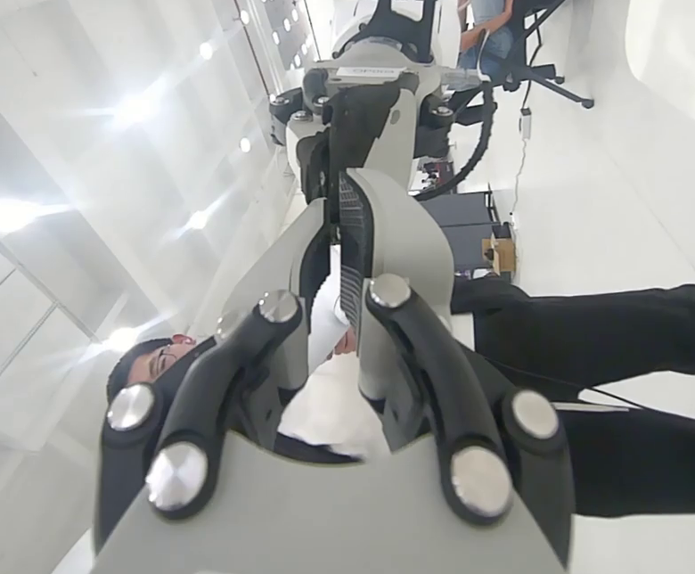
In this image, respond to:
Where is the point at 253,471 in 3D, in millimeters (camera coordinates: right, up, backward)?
(-15, -27, -68)

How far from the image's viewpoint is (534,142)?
302.1 centimetres

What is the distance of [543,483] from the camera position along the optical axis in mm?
70

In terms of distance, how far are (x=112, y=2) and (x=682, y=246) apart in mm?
5109

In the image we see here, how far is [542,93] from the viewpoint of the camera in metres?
2.658

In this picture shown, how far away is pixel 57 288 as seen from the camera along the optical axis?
12.102 feet

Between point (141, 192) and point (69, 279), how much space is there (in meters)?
1.108

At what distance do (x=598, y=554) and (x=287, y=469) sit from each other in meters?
2.735

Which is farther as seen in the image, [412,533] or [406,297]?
[406,297]

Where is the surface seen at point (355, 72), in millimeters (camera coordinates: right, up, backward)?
(4, 107, -179)

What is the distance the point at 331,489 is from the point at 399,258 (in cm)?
4.9

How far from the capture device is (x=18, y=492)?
3641 millimetres

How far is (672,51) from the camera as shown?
319 mm

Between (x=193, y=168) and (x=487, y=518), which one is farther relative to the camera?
(x=193, y=168)

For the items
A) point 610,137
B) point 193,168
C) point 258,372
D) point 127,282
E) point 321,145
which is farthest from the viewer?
point 193,168

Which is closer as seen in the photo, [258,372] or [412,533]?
[412,533]

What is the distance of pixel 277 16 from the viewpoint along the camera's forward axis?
5.304 m

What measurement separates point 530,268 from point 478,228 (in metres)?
1.055

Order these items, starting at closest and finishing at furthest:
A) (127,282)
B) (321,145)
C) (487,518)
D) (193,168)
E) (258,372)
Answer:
(487,518) < (258,372) < (321,145) < (127,282) < (193,168)

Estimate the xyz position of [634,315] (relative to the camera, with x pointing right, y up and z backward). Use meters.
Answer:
(0.534, -0.039, -0.792)

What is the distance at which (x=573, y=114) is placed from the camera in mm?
2198

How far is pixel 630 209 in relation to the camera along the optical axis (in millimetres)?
1835

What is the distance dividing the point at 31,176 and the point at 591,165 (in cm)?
439.7
